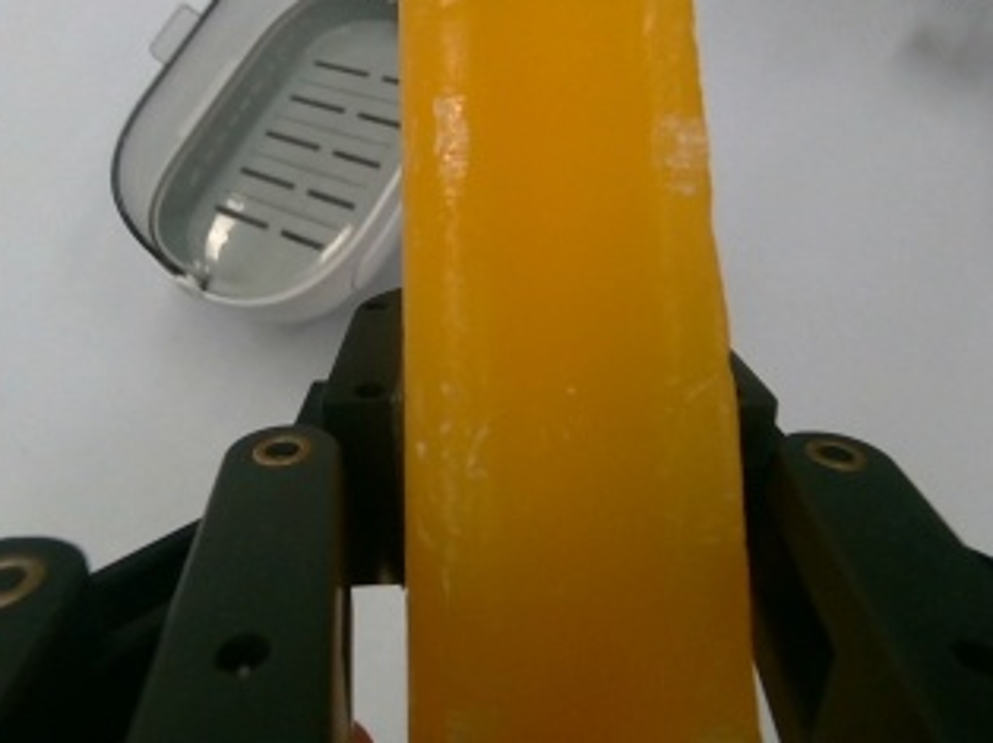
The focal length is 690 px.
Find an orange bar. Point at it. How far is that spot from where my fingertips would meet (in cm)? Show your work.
Where the fingertips would meet: pixel (505, 334), depth ~ 10.8 cm
Orange bar: pixel (573, 526), depth ~ 7.0 cm
Forward = object depth - fingertip depth = 7.0 - 10.8 = -3.8 cm
Right of the fingertips ~ 0.5 cm
Down from the fingertips ~ 2.1 cm
Distance = sqrt(forward**2 + right**2 + down**2) = sqrt((-3.8)**2 + 0.5**2 + 2.1**2) = 4.4 cm
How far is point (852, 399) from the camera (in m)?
0.24
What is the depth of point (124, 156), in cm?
20.4
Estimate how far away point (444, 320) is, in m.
0.07
